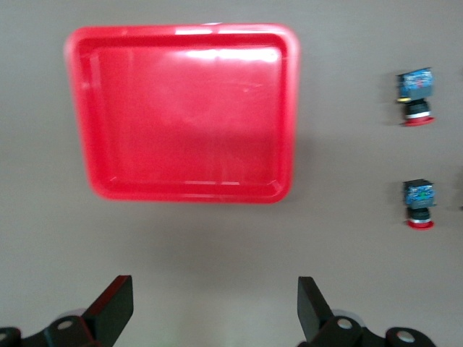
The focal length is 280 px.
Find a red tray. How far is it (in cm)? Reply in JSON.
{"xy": [181, 43], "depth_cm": 41.2}
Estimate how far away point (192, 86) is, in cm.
43.5
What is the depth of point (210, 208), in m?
0.50
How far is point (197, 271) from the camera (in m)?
0.54
